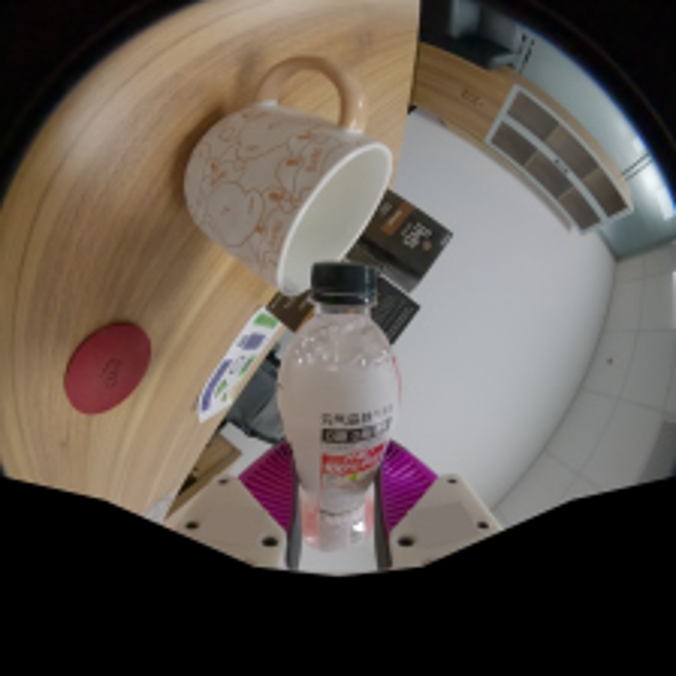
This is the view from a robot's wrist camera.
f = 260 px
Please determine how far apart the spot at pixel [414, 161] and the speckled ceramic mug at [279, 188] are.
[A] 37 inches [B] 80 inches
B
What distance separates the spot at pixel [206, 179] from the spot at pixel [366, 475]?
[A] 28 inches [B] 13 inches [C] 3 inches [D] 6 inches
D
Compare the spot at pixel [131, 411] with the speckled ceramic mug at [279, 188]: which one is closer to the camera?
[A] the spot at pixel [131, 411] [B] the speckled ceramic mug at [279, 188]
B
